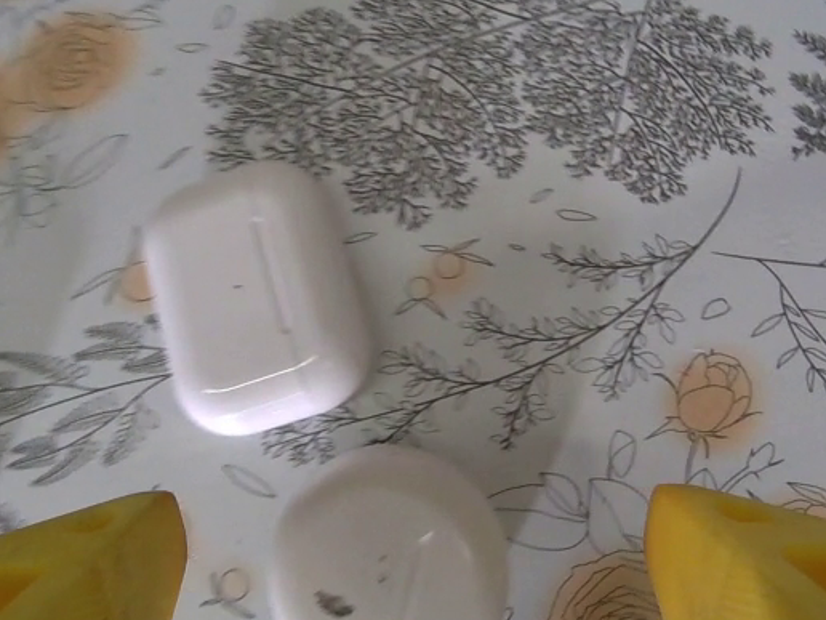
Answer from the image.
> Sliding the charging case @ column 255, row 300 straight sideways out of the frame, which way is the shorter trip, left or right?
left
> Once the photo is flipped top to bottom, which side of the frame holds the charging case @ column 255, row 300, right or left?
left
